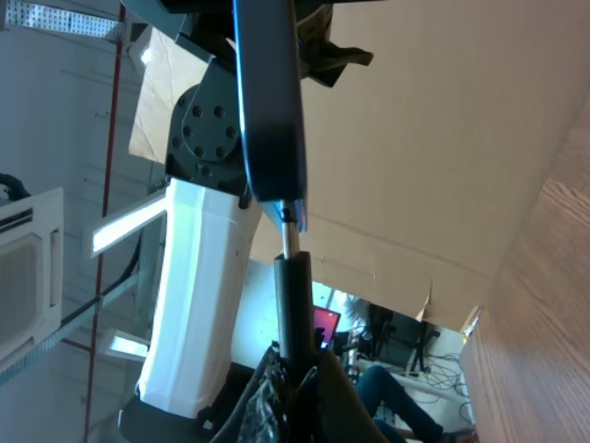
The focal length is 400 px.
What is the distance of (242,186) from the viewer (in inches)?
10.29

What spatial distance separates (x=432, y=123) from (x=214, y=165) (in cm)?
59.9

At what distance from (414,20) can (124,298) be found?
152.50 inches

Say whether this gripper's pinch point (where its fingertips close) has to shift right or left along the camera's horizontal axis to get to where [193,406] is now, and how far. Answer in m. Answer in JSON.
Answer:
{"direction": "left", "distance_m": 0.080}

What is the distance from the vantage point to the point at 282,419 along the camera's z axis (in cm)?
6.0

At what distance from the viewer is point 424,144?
2.499 feet

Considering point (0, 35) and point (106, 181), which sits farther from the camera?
point (106, 181)

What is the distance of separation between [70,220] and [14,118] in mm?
982

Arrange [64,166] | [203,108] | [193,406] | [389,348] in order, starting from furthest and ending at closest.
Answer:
[389,348] → [64,166] → [193,406] → [203,108]

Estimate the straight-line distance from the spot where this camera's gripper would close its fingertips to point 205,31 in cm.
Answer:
23.2

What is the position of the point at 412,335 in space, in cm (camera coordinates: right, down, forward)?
(108.2, 104.6, 362.3)

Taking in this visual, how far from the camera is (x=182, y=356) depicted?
11.74 inches

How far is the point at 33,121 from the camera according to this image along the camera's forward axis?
285.7cm

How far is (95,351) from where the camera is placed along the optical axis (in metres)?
4.065

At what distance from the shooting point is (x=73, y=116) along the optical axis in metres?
3.166

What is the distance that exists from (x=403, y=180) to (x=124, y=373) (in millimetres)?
4219

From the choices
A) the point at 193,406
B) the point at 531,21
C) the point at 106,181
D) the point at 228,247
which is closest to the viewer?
the point at 228,247

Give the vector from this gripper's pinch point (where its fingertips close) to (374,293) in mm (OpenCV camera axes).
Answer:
(181, 132, 824)

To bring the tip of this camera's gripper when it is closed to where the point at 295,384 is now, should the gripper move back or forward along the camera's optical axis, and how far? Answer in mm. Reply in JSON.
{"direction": "back", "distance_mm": 21}

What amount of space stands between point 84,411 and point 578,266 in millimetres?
5014

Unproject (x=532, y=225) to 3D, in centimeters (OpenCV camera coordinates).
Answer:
(43.0, 0.8, 69.9)

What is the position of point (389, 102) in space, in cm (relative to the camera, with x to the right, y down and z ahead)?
(18.0, -22.6, 75.2)

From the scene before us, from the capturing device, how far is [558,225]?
0.614 m

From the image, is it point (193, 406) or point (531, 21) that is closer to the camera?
point (193, 406)

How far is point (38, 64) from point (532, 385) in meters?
3.327

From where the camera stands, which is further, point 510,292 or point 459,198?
point 459,198

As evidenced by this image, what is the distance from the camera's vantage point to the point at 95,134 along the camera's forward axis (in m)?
3.374
